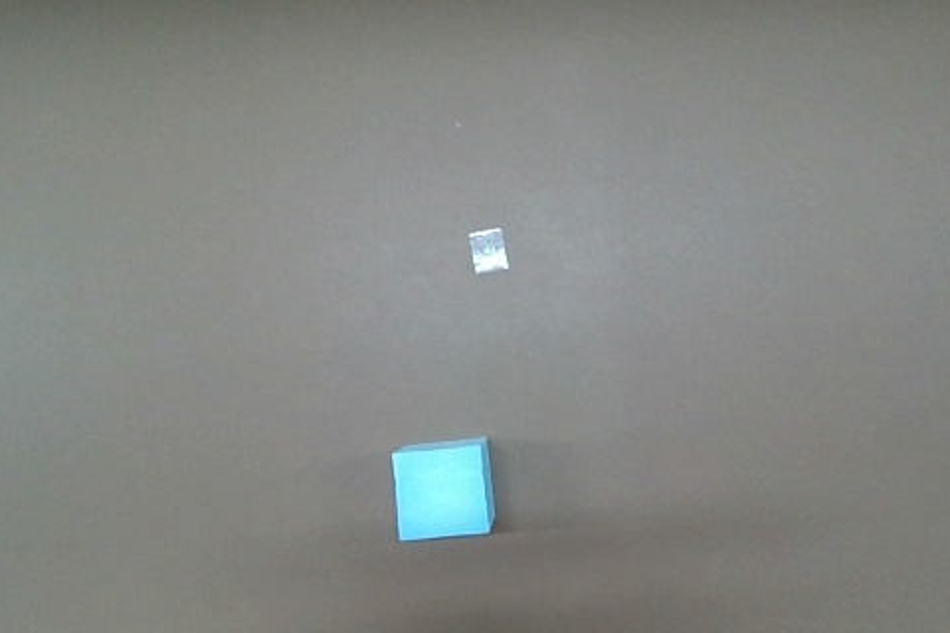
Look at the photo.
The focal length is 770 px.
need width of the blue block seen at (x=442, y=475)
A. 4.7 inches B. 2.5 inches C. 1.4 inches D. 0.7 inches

B. 2.5 inches

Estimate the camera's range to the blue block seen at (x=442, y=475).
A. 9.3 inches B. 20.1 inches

B. 20.1 inches

